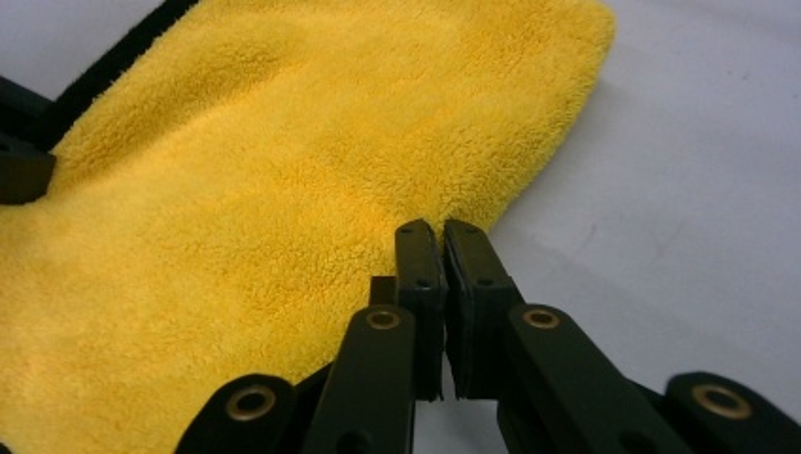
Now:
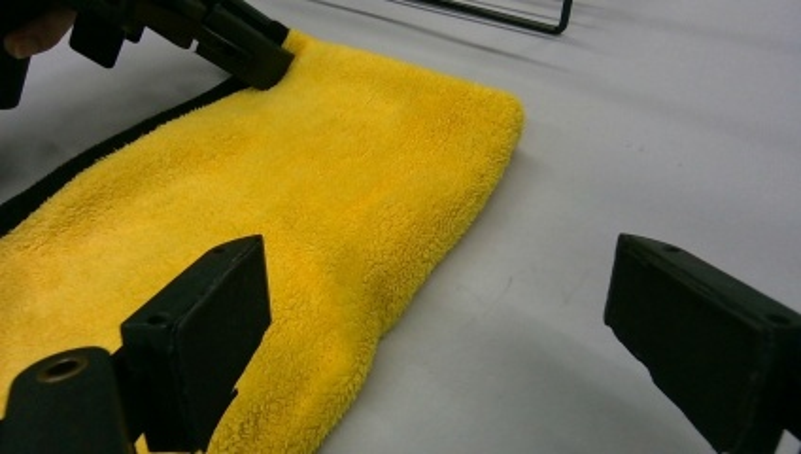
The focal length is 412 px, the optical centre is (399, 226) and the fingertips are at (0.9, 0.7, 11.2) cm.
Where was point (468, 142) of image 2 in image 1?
[549, 63]
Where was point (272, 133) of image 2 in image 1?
[306, 53]
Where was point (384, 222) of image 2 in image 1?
[459, 149]
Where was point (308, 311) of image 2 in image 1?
[382, 259]
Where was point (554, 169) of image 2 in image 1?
[639, 99]
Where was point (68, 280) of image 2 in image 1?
[79, 225]
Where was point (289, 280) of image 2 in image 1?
[351, 224]
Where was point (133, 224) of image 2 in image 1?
[151, 164]
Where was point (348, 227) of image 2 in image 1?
[413, 156]
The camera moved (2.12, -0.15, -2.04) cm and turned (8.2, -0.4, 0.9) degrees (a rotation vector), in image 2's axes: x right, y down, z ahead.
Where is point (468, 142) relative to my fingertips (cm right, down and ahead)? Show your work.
Same point in image 1: (549, 63)
Lens distortion: small
Corrected for the turn = (549, 63) rotated by (-8.2, 0.4, -0.9) degrees = (543, 125)
Disparity in x = 543 - 468 = 75 px
Pixels from centre = 543 - 399 = 144 px
Depth = (focal length × move right - pixels from centre × move ahead) / disparity = (412 × 2.12 - 144 × (-2.04)) / 75 = (873.44 - (-293.76)) / 75 = 1167.2 / 75 = 15.6 cm
Right of the camera = (x - centre x) × depth / focal length = (468 - 399) × 15.6 / 412 = 2.6 cm
Down from the camera = (y - centre y) × depth / focal length = (142 - 226) × 15.6 / 412 = -3.2 cm
From the fingertips = (right, down, depth) - fingertips = (2.6, -3.2, 15.6) - (0.9, 0.7, 11.2) = (1.7, -3.9, 4.4) cm
Would the fingertips close on that exact spot? no
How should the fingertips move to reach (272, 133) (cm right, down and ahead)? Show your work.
Same point in image 1: (306, 53)
Lens distortion: small
Corrected for the turn = (306, 53) rotated by (-8.2, 0.4, -0.9) degrees = (311, 120)
Disparity in x = 311 - 272 = 39 px
Pixels from centre = 311 - 399 = -88 px
Depth = (focal length × move right - pixels from centre × move ahead) / disparity = (412 × 2.12 - (-88) × (-2.04)) / 39 = (873.44 - 179.52) / 39 = 693.92 / 39 = 17.8 cm
Right of the camera = (x - centre x) × depth / focal length = (272 - 399) × 17.8 / 412 = -5.5 cm
Down from the camera = (y - centre y) × depth / focal length = (133 - 226) × 17.8 / 412 = -4.0 cm
From the fingertips = (right, down, depth) - fingertips = (-5.5, -4.0, 17.8) - (0.9, 0.7, 11.2) = (-6.4, -4.7, 6.6) cm
Would the fingertips close on that exact spot? no
